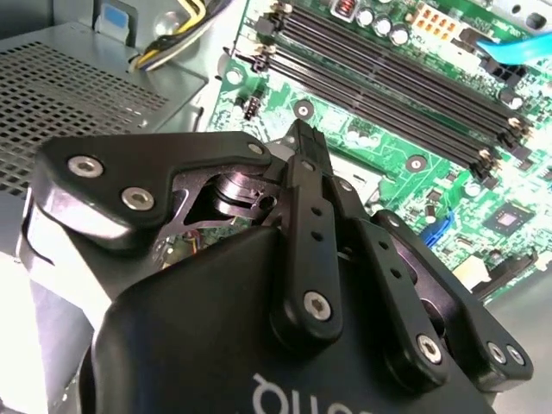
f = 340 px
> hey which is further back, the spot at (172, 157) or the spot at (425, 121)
the spot at (425, 121)
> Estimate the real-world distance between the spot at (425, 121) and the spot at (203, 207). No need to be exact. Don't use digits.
thirteen centimetres
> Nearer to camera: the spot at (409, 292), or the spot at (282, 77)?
the spot at (409, 292)
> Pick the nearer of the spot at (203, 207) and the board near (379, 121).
the spot at (203, 207)
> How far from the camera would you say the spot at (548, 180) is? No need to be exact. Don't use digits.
twenty centimetres
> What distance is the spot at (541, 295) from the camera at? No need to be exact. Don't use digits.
twenty-four centimetres
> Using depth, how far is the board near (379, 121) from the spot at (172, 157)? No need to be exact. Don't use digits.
thirteen centimetres
